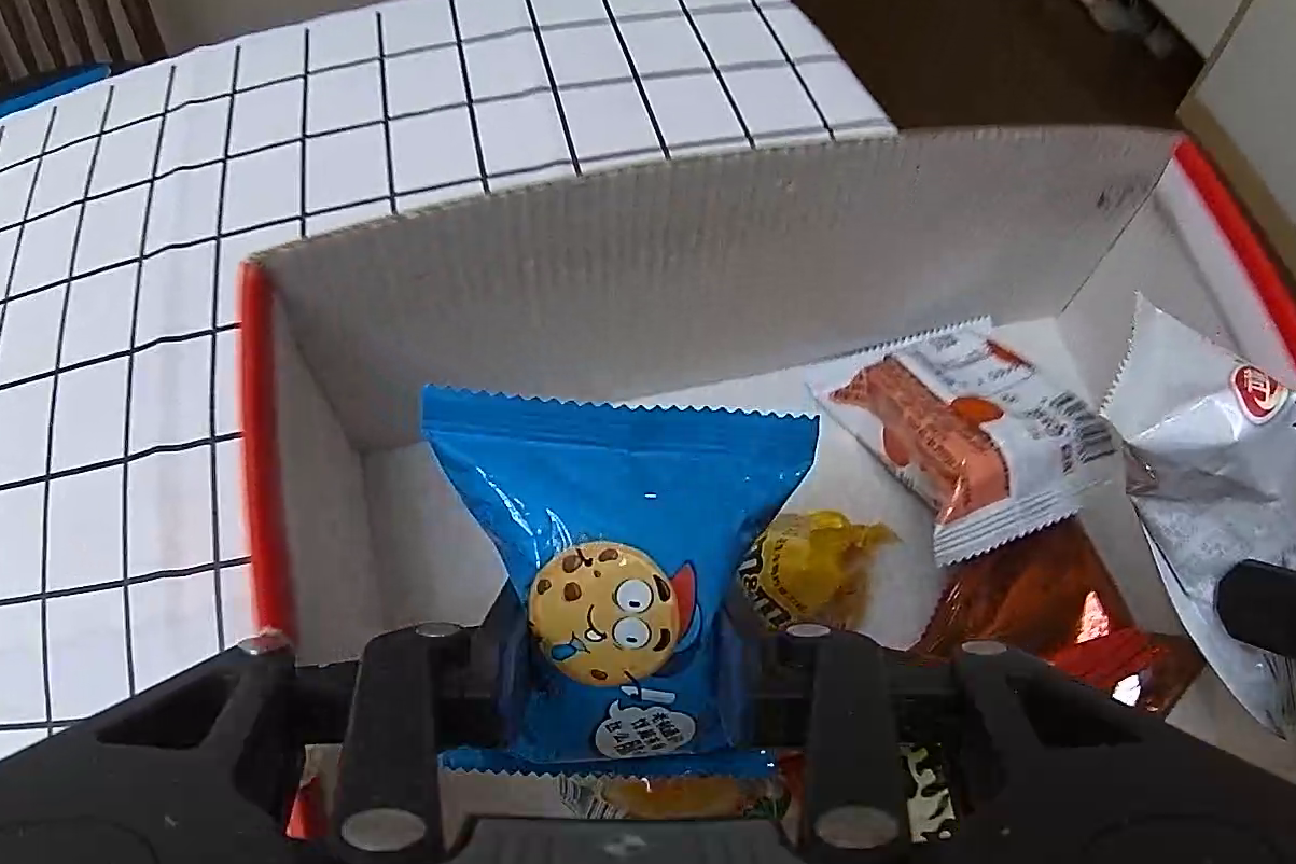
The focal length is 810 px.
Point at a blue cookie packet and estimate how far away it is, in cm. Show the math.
Location: (621, 519)
Edges: (591, 769), (620, 406)
Size in pixels = sqrt((620 - 591)^2 + (769 - 406)^2) = 364 px
Real size: about 6.4 cm
Depth = focal length * real size / size in pixels = 810 * 6.4 / 364 = 14.2 cm
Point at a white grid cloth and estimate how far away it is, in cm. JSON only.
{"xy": [4, 325], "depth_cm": 28.5}
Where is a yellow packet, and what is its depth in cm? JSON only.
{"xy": [806, 568], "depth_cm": 20.9}
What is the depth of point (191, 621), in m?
0.24
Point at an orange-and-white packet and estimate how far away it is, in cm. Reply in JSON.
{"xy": [998, 446], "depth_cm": 21.3}
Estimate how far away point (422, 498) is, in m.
0.26
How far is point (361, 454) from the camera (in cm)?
26.1
